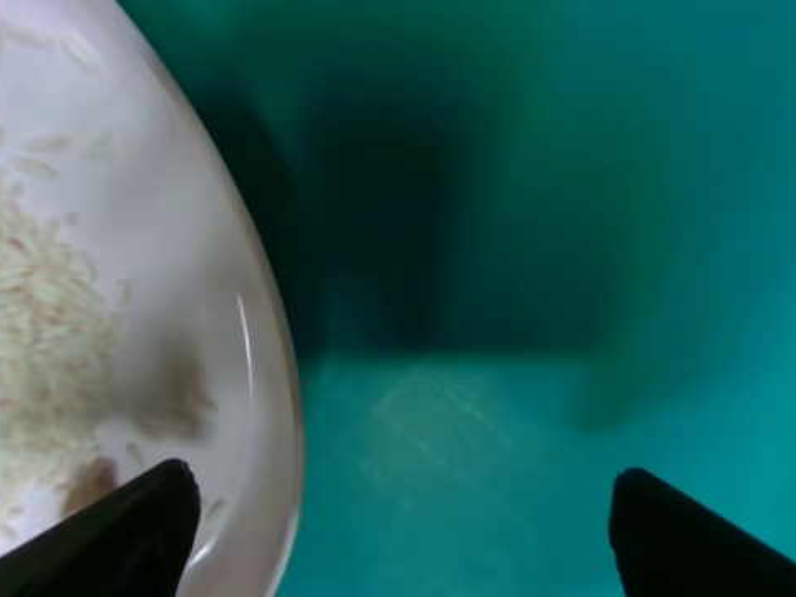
Prompt: Horizontal and vertical move so the jaws point at the white plate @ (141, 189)?
Response: Left 4.5 cm / up 4.8 cm

Prompt: From this vantage point, how far off is the white plate?
Response: 9.4 cm

